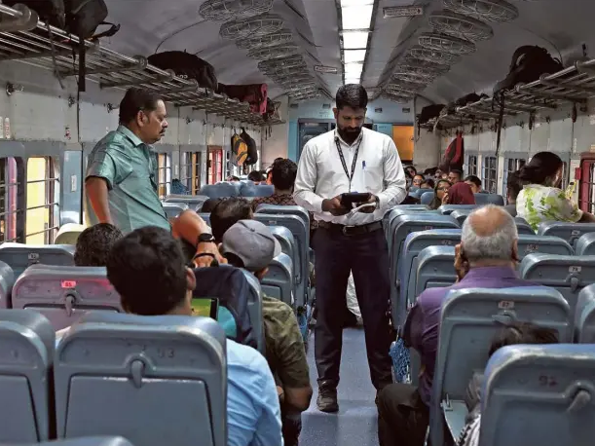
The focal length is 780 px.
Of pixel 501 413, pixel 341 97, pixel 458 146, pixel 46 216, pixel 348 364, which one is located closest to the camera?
pixel 501 413

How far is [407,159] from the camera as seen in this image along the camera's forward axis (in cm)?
2829

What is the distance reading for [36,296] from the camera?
11.7 feet

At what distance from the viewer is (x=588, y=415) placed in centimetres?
216

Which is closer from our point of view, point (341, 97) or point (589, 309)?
point (589, 309)

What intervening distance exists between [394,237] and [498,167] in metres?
11.0

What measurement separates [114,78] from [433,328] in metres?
7.53

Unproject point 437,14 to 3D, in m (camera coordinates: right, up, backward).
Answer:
(1.84, 2.74, -10.26)

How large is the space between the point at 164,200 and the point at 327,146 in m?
5.16

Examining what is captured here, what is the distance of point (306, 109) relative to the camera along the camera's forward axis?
2828 cm

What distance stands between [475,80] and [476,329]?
15.1m

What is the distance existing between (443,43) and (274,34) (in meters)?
2.76

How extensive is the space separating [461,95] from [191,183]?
8.28 m

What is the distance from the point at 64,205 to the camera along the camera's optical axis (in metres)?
8.89

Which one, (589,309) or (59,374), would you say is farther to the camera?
(589,309)

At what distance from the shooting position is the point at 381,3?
10.3 meters

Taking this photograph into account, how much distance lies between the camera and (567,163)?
11.9 m

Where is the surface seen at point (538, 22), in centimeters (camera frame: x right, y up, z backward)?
(321, 267, -1041)

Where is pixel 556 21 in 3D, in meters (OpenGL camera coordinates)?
(3.33, 2.58, -10.02)

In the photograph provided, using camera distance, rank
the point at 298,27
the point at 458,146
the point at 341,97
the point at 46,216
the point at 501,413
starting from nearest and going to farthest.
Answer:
the point at 501,413, the point at 341,97, the point at 46,216, the point at 298,27, the point at 458,146

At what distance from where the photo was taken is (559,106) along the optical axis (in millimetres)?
12527

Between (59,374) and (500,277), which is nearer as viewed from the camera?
(59,374)

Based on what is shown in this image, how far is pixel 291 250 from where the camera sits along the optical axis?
550cm
